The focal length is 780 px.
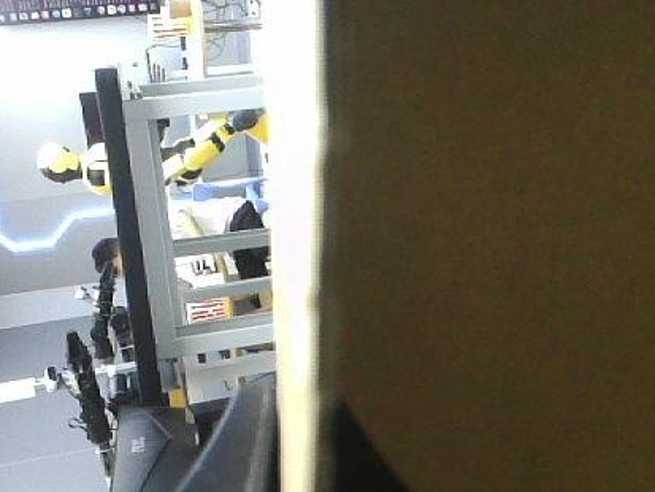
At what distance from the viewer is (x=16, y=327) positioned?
466.6 cm

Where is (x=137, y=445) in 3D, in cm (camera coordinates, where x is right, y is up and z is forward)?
(-35.5, -37.2, 145.5)

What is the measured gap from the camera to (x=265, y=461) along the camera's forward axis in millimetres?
92

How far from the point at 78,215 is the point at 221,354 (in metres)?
2.961

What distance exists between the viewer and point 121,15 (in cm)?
413.7

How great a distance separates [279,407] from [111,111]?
4.484ft

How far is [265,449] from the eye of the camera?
0.312ft

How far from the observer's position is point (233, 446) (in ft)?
0.310

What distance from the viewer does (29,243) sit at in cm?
453.7

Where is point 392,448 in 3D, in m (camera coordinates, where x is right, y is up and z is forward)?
(0.009, -0.028, 0.109)

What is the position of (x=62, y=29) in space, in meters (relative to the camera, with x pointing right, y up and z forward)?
(-1.416, 1.160, 4.117)

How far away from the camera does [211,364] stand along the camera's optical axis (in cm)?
178.6

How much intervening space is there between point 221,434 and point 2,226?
187.45 inches

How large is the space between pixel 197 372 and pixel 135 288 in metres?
0.319

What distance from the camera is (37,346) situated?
176.91 inches

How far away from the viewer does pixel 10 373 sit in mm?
4263
